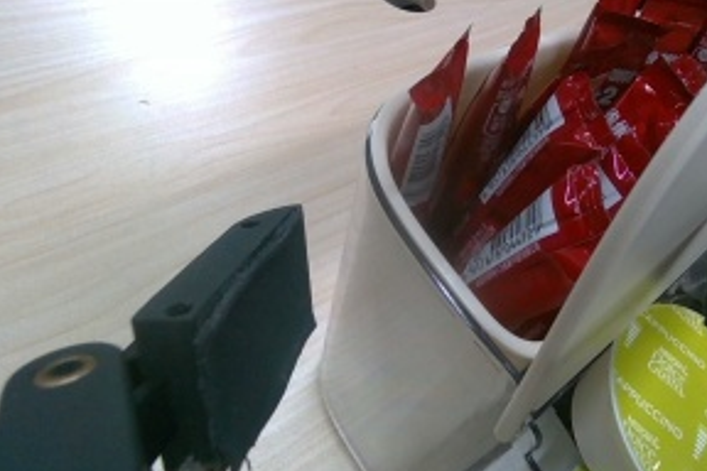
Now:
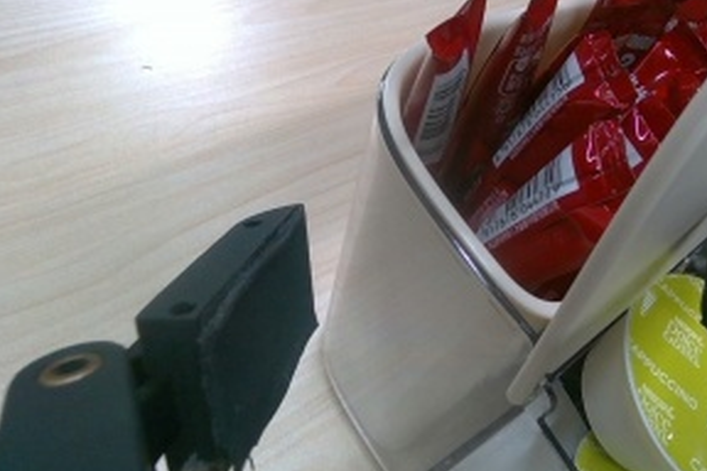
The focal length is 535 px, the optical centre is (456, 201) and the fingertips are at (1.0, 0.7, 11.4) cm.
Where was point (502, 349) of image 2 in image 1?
[487, 387]
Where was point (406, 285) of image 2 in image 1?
[396, 321]
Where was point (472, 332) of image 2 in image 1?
[459, 368]
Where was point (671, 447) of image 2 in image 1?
out of view
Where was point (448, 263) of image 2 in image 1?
[433, 301]
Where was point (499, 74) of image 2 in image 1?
[483, 115]
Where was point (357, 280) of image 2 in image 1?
[351, 310]
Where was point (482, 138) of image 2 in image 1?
[469, 176]
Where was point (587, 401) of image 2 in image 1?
[577, 431]
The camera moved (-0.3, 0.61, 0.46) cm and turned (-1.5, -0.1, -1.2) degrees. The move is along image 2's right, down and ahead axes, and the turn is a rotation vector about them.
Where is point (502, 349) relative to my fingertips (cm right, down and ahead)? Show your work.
In image 1: (487, 387)
Lens distortion: small
Corrected for the turn = (487, 387) rotated by (1.5, 0.1, 1.2) degrees = (484, 372)
Disparity in y = 372 - 349 = 23 px
Pixels from centre = 372 - 201 = 171 px
Depth = (focal length * move down - pixels from centre * move ahead) / disparity = (535 * 0.61 - 171 * 0.46) / 23 = (326.35 - 78.66) / 23 = 247.69 / 23 = 10.8 cm
Right of the camera = (x - centre x) * depth / focal length = (502 - 456) * 10.8 / 535 = 0.9 cm
Down from the camera = (y - centre y) * depth / focal length = (349 - 201) * 10.8 / 535 = 3.0 cm
From the fingertips = (right, down, depth) - fingertips = (0.9, 3.0, 10.8) - (1.0, 0.7, 11.4) = (-0.1, 2.3, -0.6) cm
Between the fingers? no
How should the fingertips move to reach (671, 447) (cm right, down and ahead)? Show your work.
In image 1: out of view, so can't triangulate
Estimated depth ≈ 11.3 cm
Right of the camera = (x - centre x) * depth / focal length = (671 - 456) * 11.3 / 535 = 4.5 cm
Down from the camera = (y - centre y) * depth / focal length = (447 - 201) * 11.3 / 535 = 5.2 cm
From the fingertips = (right, down, depth) - fingertips = (4.5, 5.2, 11.3) - (1.0, 0.7, 11.4) = (3.5, 4.5, -0.1) cm
Between the fingers? no
